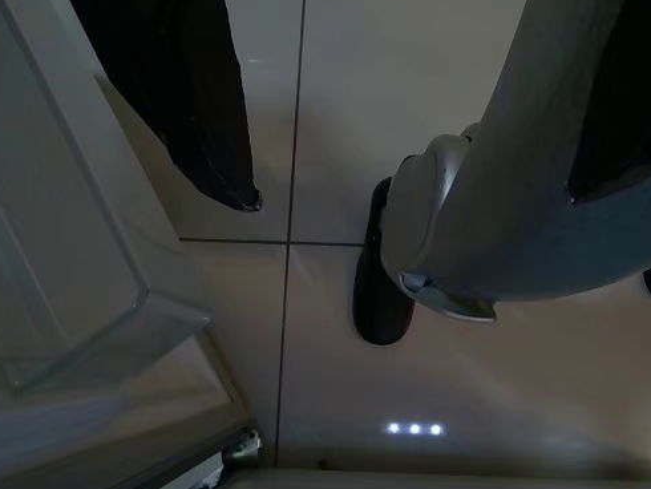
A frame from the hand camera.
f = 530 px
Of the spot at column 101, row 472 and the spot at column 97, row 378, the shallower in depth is the spot at column 97, row 378.
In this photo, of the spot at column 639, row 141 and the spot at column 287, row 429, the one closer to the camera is the spot at column 639, row 141.
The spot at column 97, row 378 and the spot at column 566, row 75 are twenty-two centimetres apart.
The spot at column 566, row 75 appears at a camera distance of eleven centimetres.
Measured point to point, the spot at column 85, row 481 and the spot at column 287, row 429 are thirty-four centimetres apart.
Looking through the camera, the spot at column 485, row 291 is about twenty-three centimetres away.
